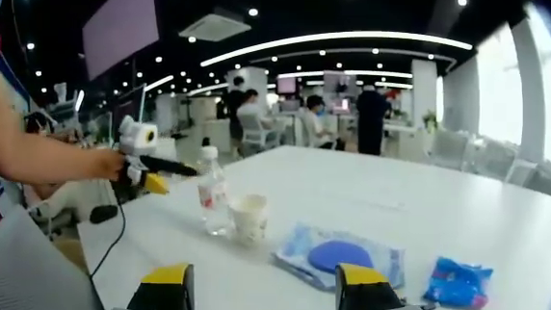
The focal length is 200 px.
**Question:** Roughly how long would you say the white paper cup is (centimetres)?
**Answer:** roughly 9.1 cm

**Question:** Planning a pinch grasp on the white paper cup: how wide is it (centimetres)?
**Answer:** roughly 5.8 cm

